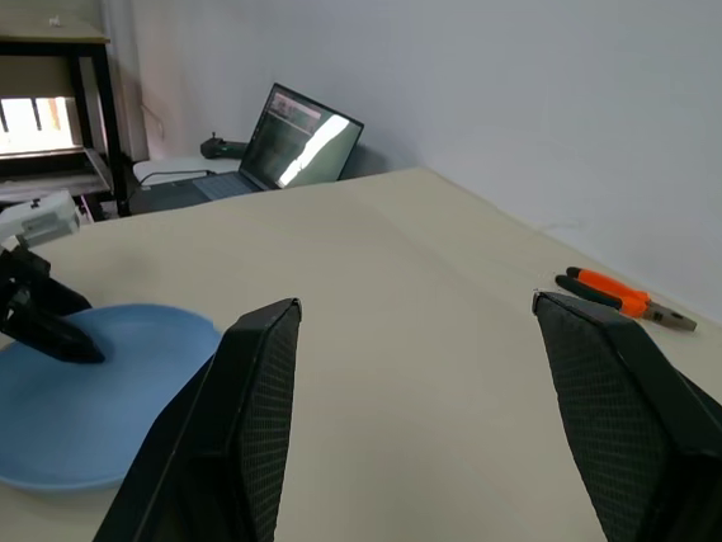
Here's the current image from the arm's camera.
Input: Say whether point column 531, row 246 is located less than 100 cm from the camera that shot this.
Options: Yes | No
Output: Yes
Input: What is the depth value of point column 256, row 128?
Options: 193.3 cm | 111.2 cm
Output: 111.2 cm
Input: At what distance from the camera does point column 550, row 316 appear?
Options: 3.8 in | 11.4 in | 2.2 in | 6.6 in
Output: 3.8 in
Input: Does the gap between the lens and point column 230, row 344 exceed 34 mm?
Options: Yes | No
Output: Yes
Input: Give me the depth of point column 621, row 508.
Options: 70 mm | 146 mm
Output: 70 mm
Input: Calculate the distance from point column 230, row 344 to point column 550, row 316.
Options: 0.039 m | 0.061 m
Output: 0.061 m
